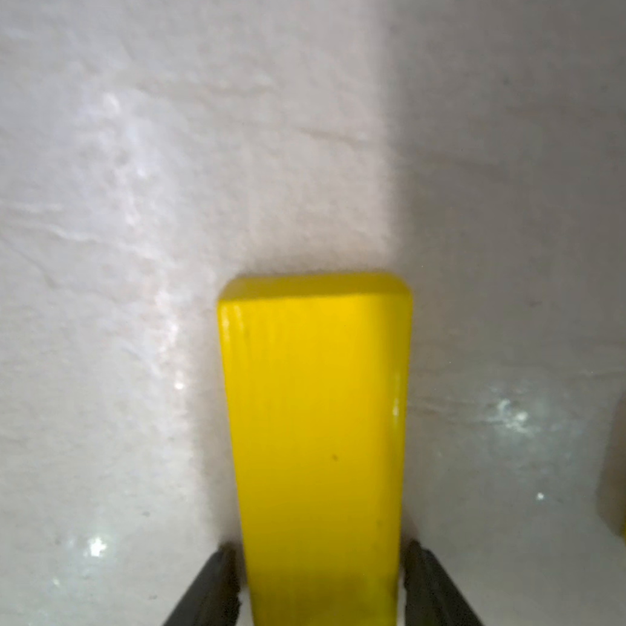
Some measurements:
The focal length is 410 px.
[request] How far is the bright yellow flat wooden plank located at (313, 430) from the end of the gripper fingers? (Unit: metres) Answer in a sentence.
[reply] The distance from the fingertips to the bright yellow flat wooden plank located at (313, 430) is 0.044 metres.
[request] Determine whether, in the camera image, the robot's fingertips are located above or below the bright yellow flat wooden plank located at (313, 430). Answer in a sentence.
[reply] In the camera image, the robot's fingertips are below the bright yellow flat wooden plank located at (313, 430).
